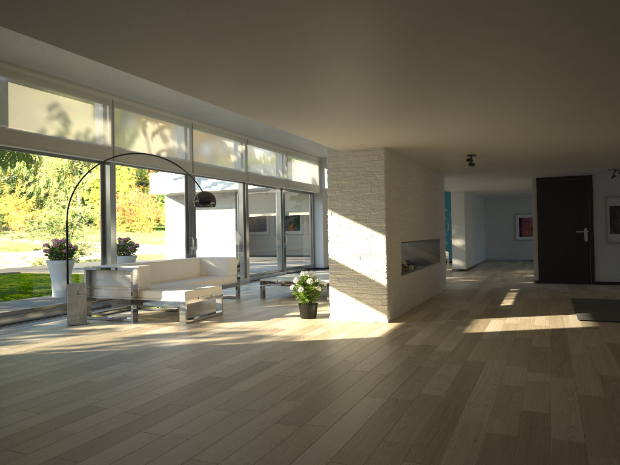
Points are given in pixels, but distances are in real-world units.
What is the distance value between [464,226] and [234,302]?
282 inches

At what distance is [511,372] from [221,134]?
7.68 meters

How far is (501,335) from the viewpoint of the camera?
203 inches

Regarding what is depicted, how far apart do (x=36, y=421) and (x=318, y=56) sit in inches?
99.6

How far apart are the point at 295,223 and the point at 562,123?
367 inches

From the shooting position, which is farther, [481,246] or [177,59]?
[481,246]

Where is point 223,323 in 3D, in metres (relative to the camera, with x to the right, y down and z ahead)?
(-0.98, 1.12, 6.12)

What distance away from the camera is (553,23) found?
8.05ft

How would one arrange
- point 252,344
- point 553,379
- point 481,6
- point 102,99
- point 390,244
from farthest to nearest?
point 102,99 > point 390,244 > point 252,344 > point 553,379 > point 481,6

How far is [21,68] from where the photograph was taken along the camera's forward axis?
6333mm

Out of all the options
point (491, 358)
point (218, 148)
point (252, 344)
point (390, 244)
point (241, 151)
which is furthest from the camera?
point (241, 151)

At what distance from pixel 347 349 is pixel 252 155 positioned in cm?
731

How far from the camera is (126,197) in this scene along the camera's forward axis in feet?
26.3

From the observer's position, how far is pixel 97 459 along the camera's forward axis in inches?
96.8

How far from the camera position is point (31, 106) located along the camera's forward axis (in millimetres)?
6476

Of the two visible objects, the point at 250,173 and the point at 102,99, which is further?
the point at 250,173

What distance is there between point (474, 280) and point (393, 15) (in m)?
9.11

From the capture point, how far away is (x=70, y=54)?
5966mm

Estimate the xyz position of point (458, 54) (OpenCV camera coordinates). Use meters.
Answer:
(0.79, -0.91, 2.85)

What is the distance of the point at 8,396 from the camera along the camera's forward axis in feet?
11.3

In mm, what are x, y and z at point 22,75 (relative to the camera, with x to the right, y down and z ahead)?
(-3414, -1785, 6380)

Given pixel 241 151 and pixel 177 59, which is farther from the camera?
pixel 241 151

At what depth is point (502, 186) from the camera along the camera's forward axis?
461 inches
